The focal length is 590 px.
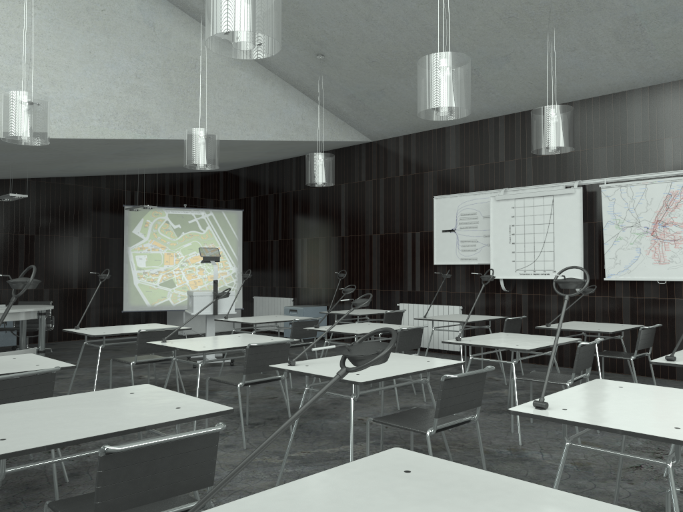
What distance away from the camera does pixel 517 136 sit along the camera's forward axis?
7725 mm

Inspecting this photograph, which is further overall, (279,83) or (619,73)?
(279,83)

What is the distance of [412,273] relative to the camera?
8816 mm

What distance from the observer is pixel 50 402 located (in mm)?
2347

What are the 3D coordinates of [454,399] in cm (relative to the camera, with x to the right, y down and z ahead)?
(54, 69, 285)

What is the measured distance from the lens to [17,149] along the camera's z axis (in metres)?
6.41

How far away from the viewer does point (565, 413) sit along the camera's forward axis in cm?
217

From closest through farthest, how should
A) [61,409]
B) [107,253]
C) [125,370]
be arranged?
[61,409] → [125,370] → [107,253]

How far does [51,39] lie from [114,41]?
2.23 ft

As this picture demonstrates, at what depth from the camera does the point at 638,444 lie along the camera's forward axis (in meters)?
4.03

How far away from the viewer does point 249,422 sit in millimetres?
4608

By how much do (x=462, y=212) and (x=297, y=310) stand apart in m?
3.21

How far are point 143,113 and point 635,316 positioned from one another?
5.98 meters

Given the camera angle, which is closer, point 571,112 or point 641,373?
point 571,112

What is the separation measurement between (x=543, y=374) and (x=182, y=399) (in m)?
2.95

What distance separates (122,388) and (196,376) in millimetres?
4096

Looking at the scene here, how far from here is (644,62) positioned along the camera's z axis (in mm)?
6281

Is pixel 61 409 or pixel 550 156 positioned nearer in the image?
pixel 61 409

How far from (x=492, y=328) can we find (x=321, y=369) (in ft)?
17.1

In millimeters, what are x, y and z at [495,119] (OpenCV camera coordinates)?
(2078, -1836, 7961)

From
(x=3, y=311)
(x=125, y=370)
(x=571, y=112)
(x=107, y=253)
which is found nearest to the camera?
(x=571, y=112)

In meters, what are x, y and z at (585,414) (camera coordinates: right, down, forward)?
(0.89, 0.58, 2.16)

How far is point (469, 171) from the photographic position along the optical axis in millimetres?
8205
